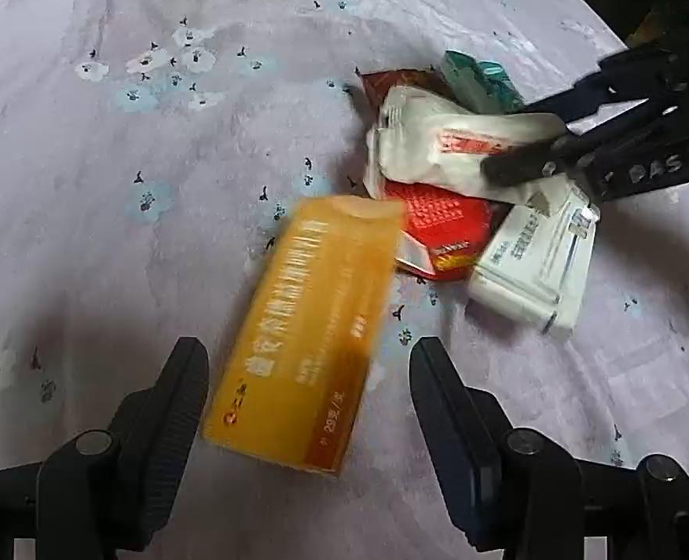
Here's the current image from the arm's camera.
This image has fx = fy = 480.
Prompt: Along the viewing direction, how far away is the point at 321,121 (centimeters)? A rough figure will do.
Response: 26 cm.

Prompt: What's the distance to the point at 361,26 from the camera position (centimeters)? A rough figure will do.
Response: 32 cm.

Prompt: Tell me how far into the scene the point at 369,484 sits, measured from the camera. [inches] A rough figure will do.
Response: 7 in.

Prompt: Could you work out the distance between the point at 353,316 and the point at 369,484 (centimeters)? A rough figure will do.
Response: 7 cm.

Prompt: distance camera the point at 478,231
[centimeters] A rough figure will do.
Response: 23 cm.

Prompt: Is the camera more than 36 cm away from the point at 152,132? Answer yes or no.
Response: No.

